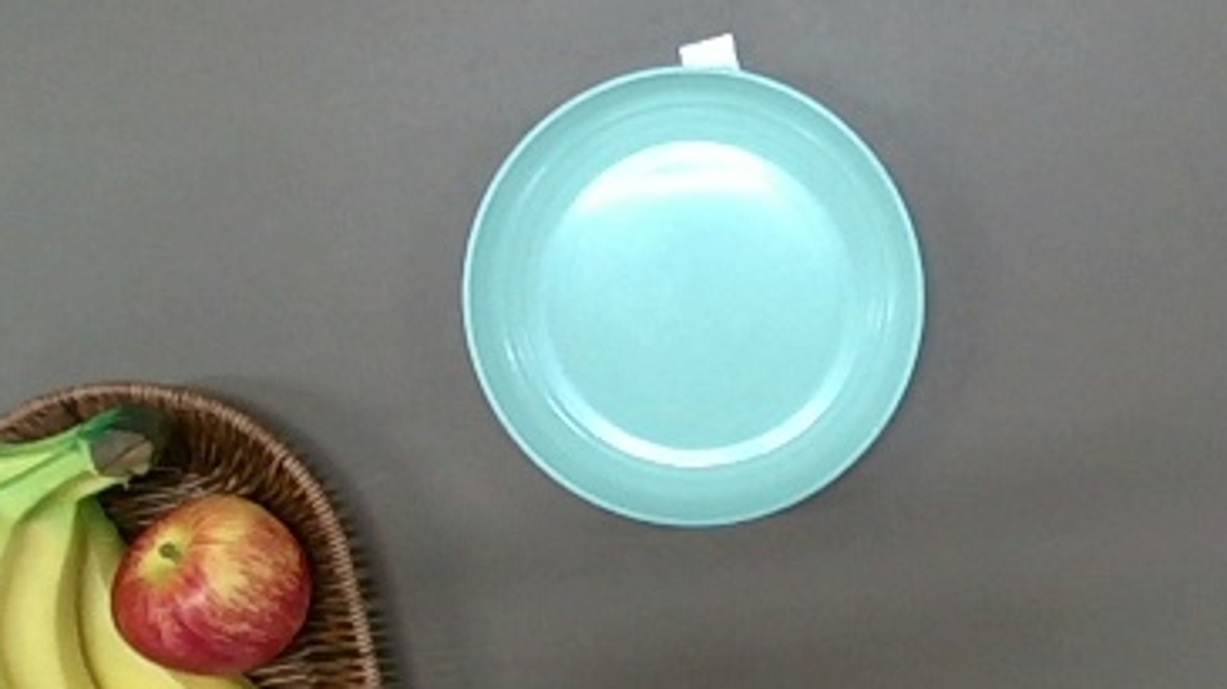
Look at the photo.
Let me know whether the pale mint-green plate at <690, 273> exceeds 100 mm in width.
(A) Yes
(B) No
(A) Yes
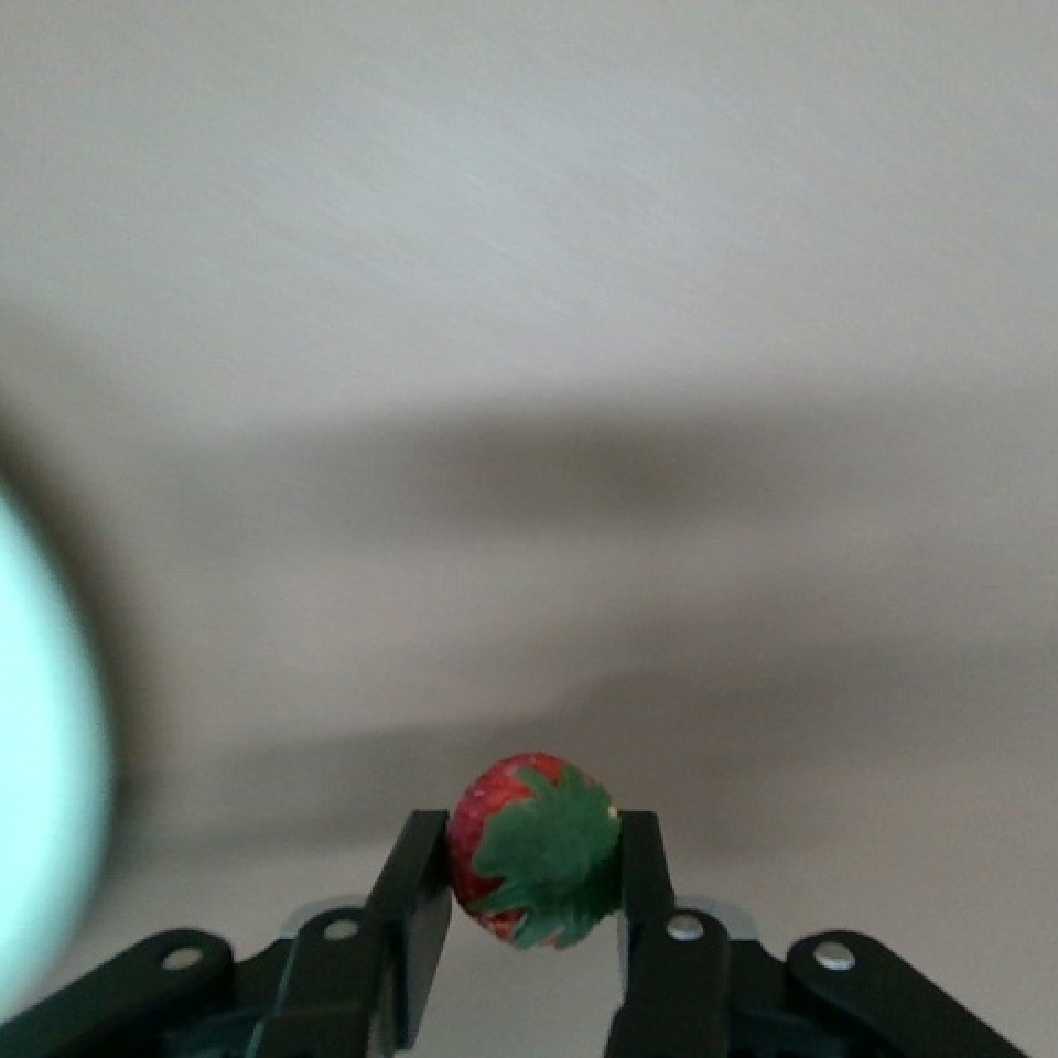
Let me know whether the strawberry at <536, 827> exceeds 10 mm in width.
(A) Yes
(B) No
(A) Yes
